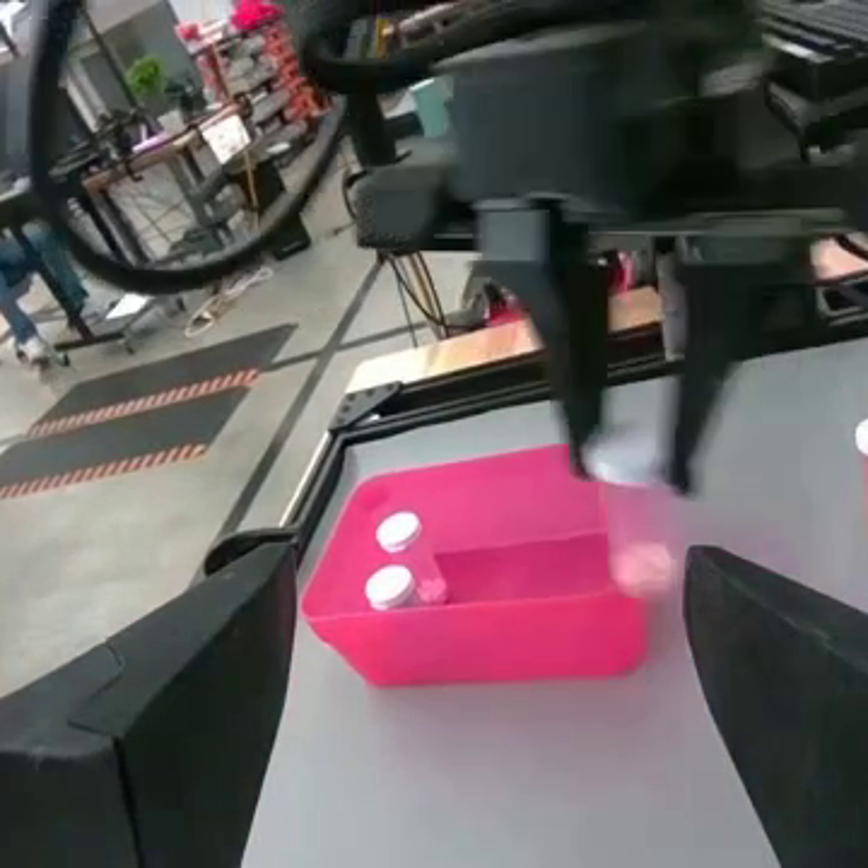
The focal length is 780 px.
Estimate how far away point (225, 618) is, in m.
0.08
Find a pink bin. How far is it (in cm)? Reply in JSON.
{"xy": [536, 623], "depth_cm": 38.6}
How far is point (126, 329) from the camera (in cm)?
432.4
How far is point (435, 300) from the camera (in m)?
1.18
